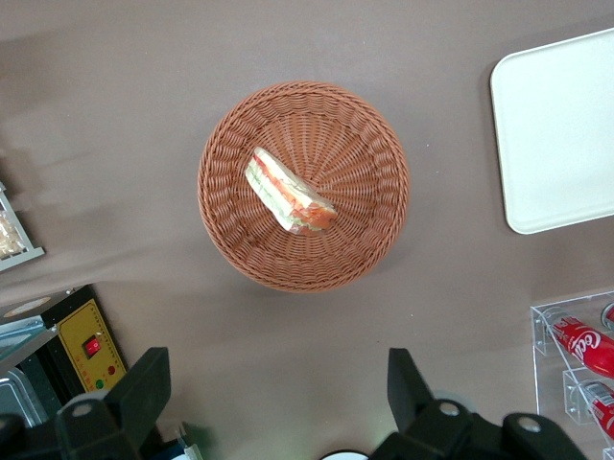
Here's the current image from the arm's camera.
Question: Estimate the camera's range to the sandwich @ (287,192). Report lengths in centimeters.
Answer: 46

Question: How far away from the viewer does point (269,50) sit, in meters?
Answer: 0.52

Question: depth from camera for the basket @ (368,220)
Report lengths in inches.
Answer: 22

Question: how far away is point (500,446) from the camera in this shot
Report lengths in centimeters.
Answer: 10

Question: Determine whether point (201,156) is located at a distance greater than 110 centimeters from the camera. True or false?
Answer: False

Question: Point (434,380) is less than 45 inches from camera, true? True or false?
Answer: True

